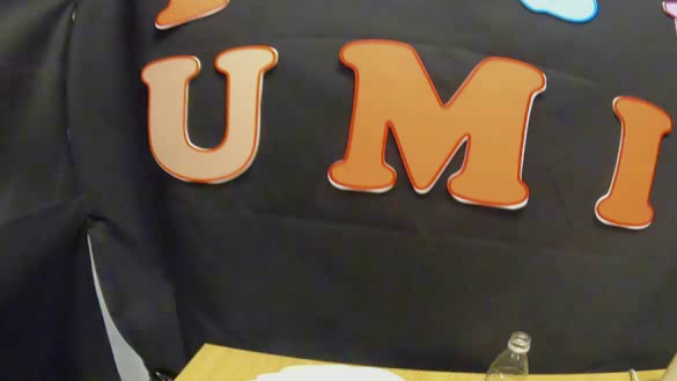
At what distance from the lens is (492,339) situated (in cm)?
65.6

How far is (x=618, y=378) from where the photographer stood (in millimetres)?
559

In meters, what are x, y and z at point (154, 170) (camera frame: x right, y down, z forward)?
(-0.428, -0.071, 0.794)

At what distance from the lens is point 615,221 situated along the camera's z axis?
1.919ft

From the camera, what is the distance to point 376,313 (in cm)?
69.7

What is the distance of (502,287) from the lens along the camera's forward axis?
64.2cm

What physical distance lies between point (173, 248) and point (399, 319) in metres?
0.57

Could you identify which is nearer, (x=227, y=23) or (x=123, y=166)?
(x=227, y=23)

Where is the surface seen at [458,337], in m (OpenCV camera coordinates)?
(0.249, 0.334, 0.669)

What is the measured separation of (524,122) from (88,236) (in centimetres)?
103.9

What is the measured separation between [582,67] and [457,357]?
2.381 ft

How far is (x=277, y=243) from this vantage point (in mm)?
723

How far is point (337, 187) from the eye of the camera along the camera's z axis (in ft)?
2.20

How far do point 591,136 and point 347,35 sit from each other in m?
0.49

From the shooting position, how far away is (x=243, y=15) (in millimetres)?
659

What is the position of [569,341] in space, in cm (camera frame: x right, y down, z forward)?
(50.9, 34.6, 62.4)

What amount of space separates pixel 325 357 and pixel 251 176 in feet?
1.55

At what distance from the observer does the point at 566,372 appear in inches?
24.85

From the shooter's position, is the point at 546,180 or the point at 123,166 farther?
the point at 123,166

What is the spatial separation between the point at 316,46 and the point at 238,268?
53.6 centimetres

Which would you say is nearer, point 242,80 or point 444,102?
point 444,102
